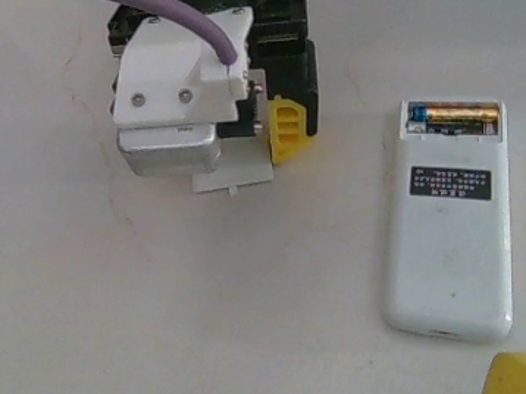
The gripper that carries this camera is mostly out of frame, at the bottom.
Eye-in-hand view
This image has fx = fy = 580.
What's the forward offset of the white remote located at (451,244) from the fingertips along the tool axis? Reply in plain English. Around 16.0 centimetres to go.
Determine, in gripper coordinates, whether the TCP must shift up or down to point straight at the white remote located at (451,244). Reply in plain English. Move down.
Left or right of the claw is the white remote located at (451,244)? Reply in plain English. Easy: right.
